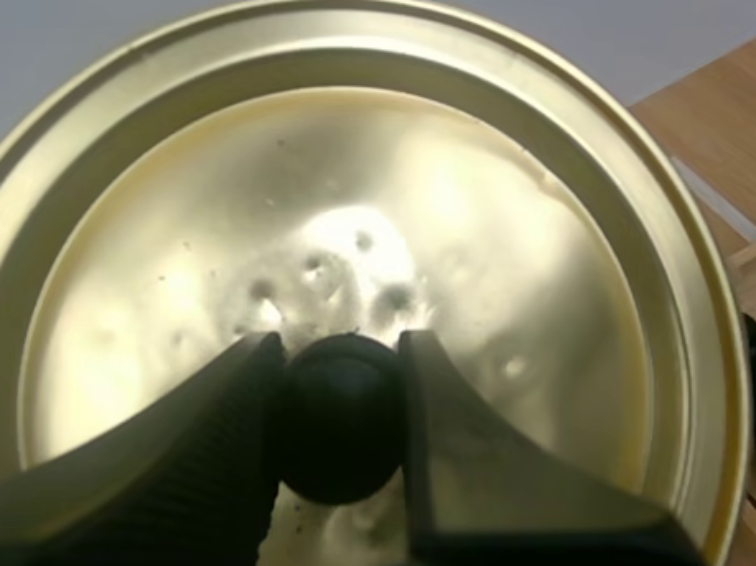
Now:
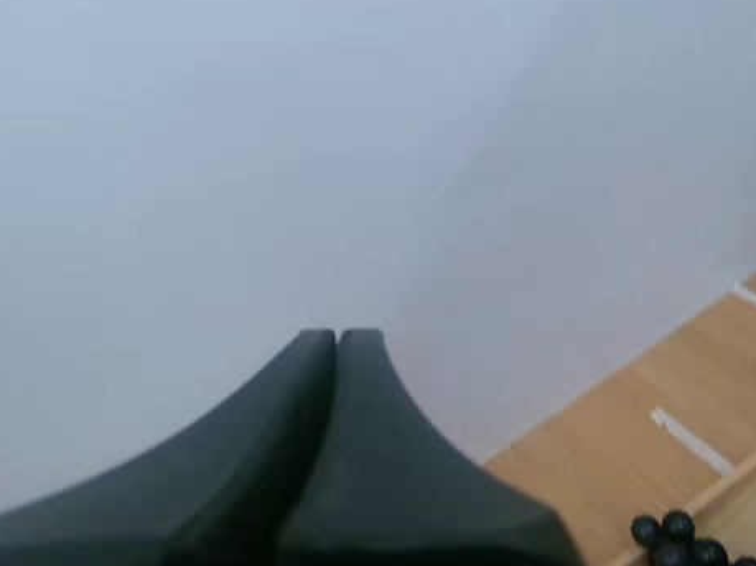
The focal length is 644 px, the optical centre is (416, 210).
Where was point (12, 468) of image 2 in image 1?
out of view
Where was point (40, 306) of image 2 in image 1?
out of view
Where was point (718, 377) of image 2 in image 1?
[752, 127]
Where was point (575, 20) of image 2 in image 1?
out of view
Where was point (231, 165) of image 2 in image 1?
out of view
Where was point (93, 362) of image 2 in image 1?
out of view
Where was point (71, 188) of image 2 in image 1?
out of view
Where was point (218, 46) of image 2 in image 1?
out of view
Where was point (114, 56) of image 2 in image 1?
out of view
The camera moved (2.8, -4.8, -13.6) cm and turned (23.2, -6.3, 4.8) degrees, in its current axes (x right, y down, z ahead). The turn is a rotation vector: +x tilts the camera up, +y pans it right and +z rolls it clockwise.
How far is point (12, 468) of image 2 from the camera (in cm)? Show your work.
Same point in image 1: out of view, so can't triangulate
Estimated depth ≈ 38.6 cm
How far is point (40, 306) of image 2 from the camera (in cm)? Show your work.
Same point in image 1: out of view, so can't triangulate
Estimated depth ≈ 36.1 cm
